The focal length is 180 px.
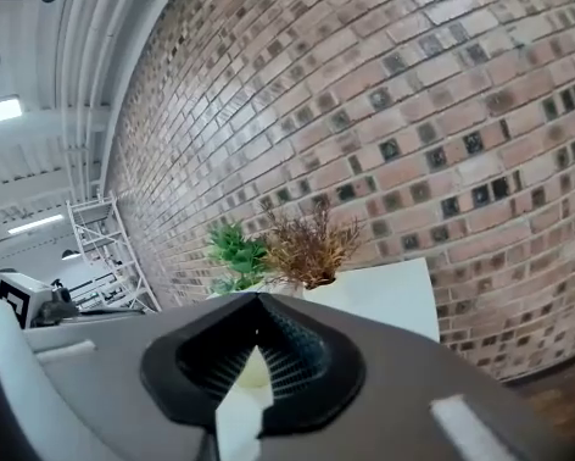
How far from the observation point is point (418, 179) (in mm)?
394

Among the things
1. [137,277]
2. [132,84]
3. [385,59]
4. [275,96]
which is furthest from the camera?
[137,277]

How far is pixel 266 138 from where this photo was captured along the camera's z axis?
1.759ft

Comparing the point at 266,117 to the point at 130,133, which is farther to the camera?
the point at 130,133

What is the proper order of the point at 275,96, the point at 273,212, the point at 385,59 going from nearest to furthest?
the point at 385,59, the point at 275,96, the point at 273,212

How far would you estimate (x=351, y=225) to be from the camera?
518 millimetres

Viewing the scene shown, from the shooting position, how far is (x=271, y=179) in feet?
1.927

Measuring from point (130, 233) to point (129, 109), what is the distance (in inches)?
57.70

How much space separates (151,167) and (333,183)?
3.817 feet

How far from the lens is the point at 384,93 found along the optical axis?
34.8 cm

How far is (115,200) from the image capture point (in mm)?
1746

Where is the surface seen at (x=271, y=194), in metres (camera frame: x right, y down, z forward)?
(-0.054, -0.121, 0.609)

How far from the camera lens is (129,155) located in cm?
113.1

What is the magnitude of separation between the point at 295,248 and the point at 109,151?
259.5 cm

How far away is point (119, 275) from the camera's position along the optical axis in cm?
248.2

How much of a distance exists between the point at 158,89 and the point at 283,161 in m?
0.908

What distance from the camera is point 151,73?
67.6 cm

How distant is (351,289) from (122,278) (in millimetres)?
3565

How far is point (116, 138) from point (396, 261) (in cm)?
237.2

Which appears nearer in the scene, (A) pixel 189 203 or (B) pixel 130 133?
(A) pixel 189 203

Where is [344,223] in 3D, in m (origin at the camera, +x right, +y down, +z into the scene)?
(0.162, -0.017, 0.527)

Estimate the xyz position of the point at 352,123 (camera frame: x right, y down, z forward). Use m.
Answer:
(0.171, -0.261, 0.412)

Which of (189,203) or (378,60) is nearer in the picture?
(378,60)
